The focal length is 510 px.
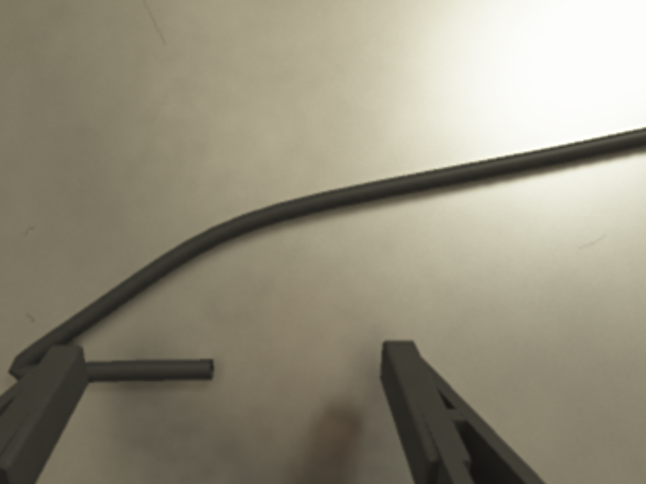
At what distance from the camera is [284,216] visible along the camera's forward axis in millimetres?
153

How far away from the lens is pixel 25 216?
15.6 centimetres

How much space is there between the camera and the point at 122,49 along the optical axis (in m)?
0.170

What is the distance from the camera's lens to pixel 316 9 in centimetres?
17.4

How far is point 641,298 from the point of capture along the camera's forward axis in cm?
15.5

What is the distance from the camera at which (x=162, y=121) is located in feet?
0.538

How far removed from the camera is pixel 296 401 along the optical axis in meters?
0.146

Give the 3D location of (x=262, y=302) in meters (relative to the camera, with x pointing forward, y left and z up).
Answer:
(0.152, 0.018, -0.018)

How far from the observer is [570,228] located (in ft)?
0.521

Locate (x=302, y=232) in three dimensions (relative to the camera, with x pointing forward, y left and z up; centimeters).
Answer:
(15.7, 0.7, 0.3)

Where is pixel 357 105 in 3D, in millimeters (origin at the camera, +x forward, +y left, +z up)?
(167, -11, 45)

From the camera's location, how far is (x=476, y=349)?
15.0cm
